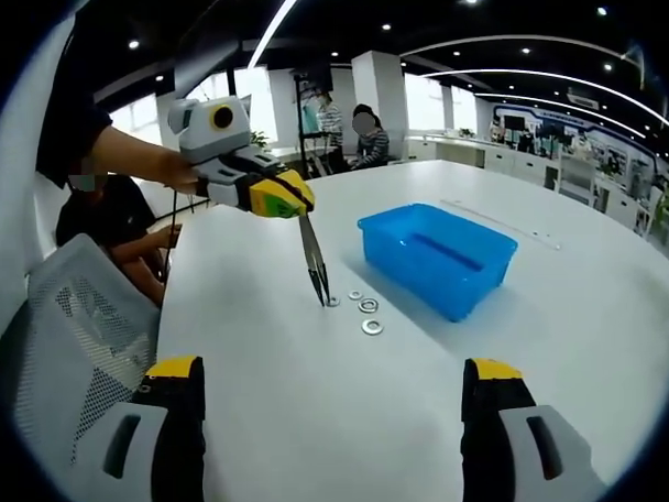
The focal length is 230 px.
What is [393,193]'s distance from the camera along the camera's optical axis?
1.840ft

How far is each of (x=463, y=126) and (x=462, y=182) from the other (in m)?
6.01

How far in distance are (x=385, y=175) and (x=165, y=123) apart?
4389 mm

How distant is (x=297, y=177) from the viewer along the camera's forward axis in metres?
0.20

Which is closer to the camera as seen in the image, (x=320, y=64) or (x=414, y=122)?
(x=320, y=64)

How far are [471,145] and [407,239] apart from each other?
9.636ft

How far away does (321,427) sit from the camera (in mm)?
123

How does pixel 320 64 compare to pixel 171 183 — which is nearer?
pixel 171 183

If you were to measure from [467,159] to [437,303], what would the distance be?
331.2cm

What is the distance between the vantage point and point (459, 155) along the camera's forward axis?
2.67 metres

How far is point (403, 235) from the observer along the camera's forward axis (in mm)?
330

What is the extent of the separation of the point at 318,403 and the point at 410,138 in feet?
11.95

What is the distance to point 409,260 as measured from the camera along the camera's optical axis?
0.739ft

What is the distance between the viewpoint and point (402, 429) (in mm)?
115

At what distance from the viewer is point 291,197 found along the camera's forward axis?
0.571 feet

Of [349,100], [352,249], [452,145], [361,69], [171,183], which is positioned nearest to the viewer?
[171,183]

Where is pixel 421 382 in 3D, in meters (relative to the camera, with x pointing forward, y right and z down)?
(0.145, 0.065, 0.098)

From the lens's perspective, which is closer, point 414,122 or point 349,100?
point 349,100

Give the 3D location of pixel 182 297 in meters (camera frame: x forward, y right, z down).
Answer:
(0.263, -0.208, 0.062)

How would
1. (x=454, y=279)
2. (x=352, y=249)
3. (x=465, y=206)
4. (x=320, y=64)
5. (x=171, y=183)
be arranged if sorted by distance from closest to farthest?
(x=454, y=279), (x=171, y=183), (x=352, y=249), (x=465, y=206), (x=320, y=64)

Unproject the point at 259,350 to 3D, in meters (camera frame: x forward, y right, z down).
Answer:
(0.188, -0.068, 0.089)

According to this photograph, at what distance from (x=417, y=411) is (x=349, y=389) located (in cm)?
5.3

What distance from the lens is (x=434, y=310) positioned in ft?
0.69
